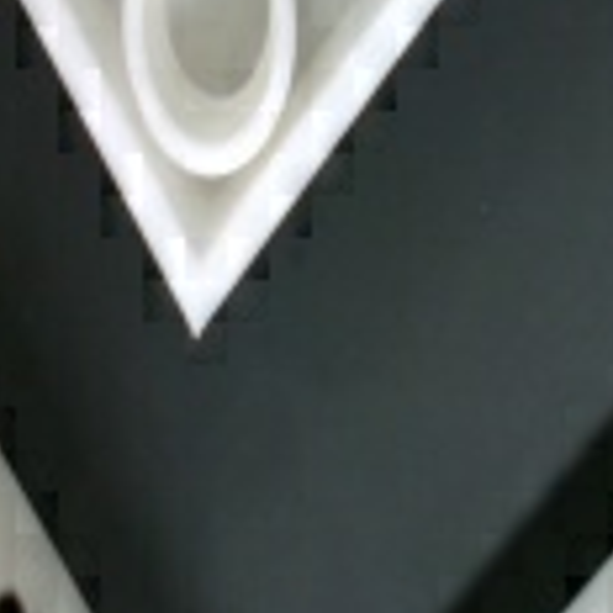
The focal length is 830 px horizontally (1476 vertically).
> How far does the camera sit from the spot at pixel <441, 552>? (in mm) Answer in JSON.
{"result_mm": 223}
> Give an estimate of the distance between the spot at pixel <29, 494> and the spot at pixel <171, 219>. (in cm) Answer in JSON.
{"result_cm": 5.9}
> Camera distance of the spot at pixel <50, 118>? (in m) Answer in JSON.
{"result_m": 0.198}
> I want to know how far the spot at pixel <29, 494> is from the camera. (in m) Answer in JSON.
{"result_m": 0.215}
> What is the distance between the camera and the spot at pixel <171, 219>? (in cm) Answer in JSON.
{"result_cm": 19.3}
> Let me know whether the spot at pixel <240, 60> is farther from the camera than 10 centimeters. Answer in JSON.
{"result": true}
